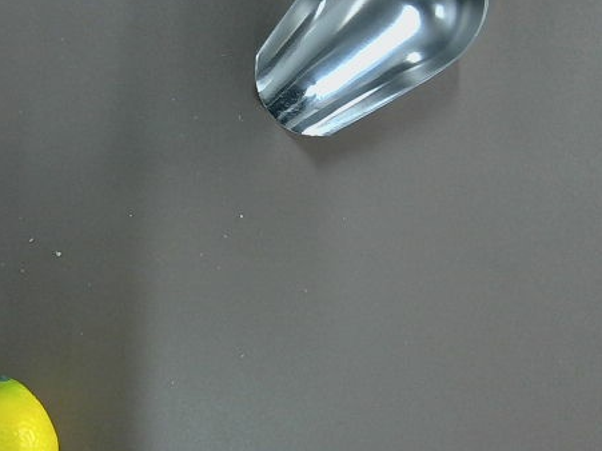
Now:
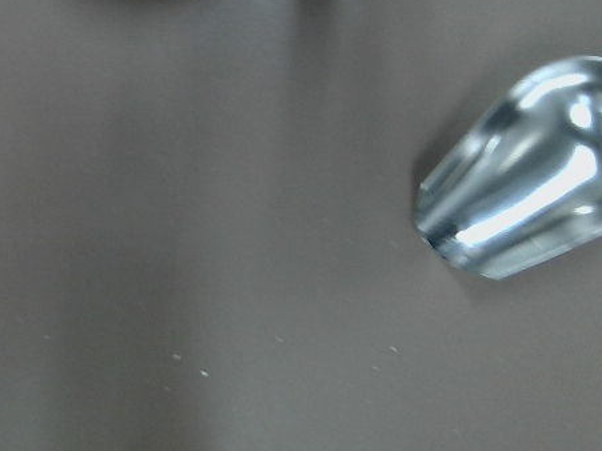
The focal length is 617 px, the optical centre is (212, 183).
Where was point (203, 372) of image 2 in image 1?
[57, 253]
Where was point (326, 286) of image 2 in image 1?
[175, 161]
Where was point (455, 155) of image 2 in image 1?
[286, 22]
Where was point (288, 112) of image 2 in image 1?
out of view
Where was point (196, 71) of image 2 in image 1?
out of view
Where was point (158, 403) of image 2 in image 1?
[14, 286]
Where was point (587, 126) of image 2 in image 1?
out of view
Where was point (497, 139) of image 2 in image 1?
[326, 3]
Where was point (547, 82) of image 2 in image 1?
out of view
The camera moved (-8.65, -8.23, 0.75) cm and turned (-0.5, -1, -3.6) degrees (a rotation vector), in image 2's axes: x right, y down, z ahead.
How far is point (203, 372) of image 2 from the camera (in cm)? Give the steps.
In image 1: (57, 253)
Lens distortion: small
Without the rotation = (57, 253) rotated by (0.5, 1, 3.6) degrees = (65, 238)
Parallax in x = 65 − 203 = -138 px
Pixels from centre = 65 − 212 = -147 px
Depth = (focal length × move right − pixels from centre × move ahead) ÷ parallax = (617 × (-8.65) − (-147) × 0.75) ÷ (-138) = (-5337.05 − (-110.25)) ÷ (-138) = -5226.8 ÷ (-138) = 37.9 cm
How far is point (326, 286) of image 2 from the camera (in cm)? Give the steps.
In image 1: (175, 161)
Lens distortion: small
Without the rotation = (175, 161) rotated by (0.5, 1, 3.6) degrees = (187, 154)
Parallax in x = 187 − 326 = -139 px
Pixels from centre = 187 − 212 = -25 px
Depth = (focal length × move right − pixels from centre × move ahead) ÷ parallax = (617 × (-8.65) − (-25) × 0.75) ÷ (-139) = (-5337.05 − (-18.75)) ÷ (-139) = -5318.3 ÷ (-139) = 38.3 cm
